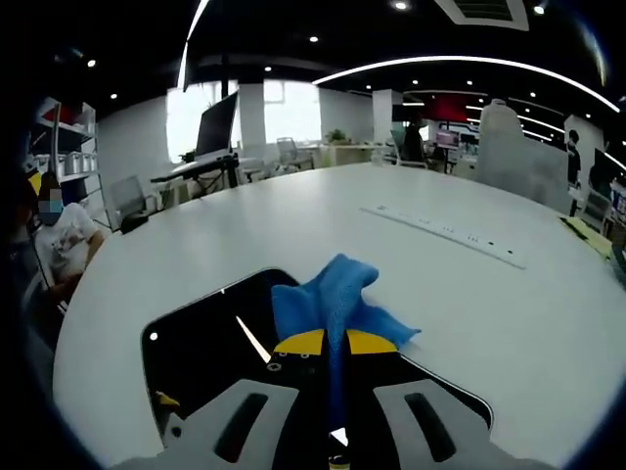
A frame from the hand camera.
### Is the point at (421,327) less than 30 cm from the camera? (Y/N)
Y.

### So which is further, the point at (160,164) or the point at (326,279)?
The point at (160,164).

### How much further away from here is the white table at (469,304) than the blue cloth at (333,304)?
2.2 cm.

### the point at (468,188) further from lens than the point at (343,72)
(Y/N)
N.

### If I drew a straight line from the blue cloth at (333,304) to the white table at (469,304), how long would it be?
12.7 cm.

